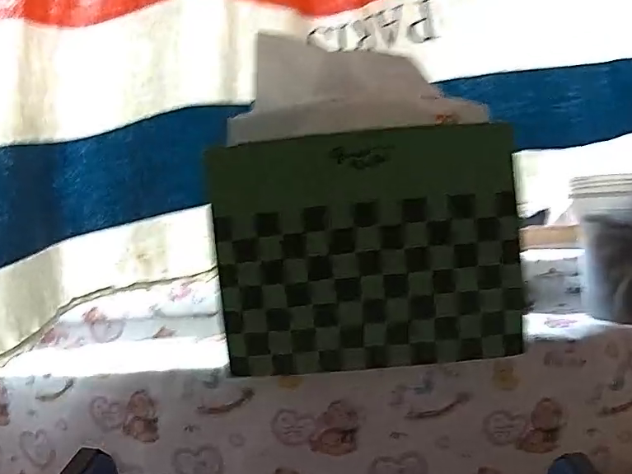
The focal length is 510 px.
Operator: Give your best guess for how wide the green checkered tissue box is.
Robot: My estimate is 170 millimeters.
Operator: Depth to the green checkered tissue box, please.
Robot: Around 272 millimeters.
